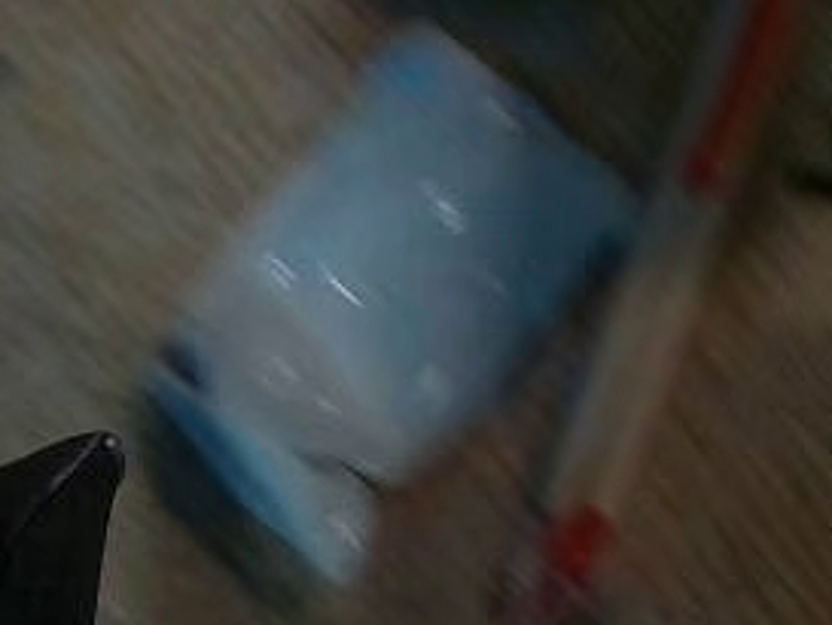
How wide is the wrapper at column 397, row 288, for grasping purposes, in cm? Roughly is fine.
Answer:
4 centimetres.
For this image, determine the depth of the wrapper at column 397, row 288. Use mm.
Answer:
155 millimetres.
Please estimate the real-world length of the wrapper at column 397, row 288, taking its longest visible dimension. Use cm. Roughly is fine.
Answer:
7 centimetres.
